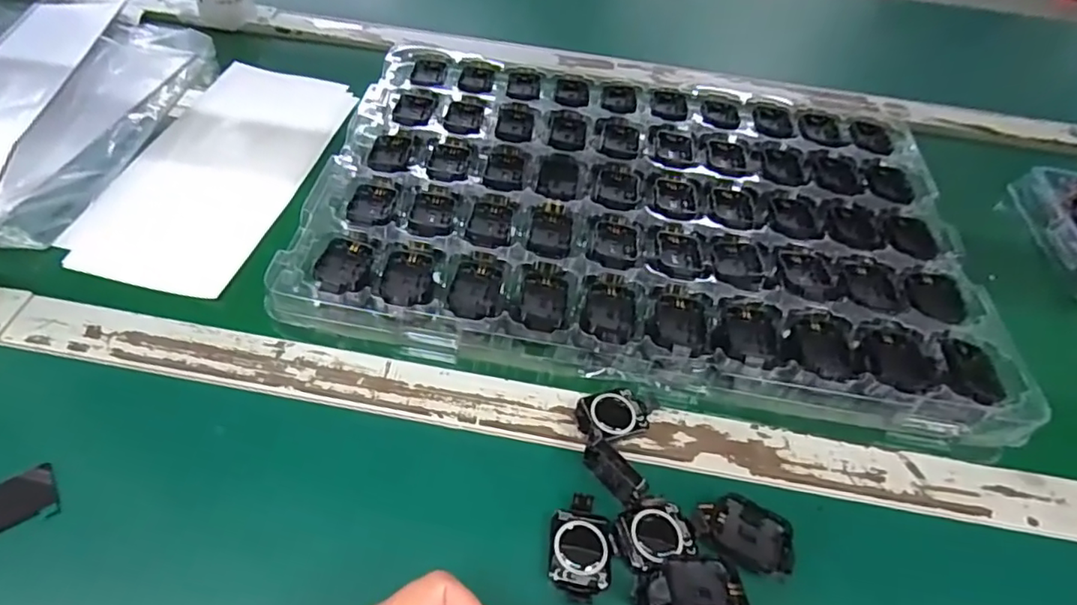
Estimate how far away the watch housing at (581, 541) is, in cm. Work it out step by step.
Edges: (582, 493), (578, 601)
Physical size ≈ 5.8 cm
Apparent size = √((582 − 578)² + (601 − 493)²) = 108 px
Focal length ≈ 580 px
Distance from the camera = focal length × physical size ÷ apparent size = 580 × 5.8 ÷ 108 = 31.1 cm
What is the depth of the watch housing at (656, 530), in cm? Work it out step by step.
Edges: (617, 545), (687, 520)
Physical size ≈ 4.2 cm
Apparent size = √((687 − 617)² + (545 − 520)²) = 74 px
Distance from the camera = focal length × physical size ÷ apparent size = 580 × 4.2 ÷ 74 = 32.9 cm
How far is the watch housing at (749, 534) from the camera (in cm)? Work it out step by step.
Edges: (693, 510), (794, 563)
Physical size ≈ 6.3 cm
Apparent size = √((794 − 693)² + (563 − 510)²) = 114 px
Distance from the camera = focal length × physical size ÷ apparent size = 580 × 6.3 ÷ 114 = 32.1 cm
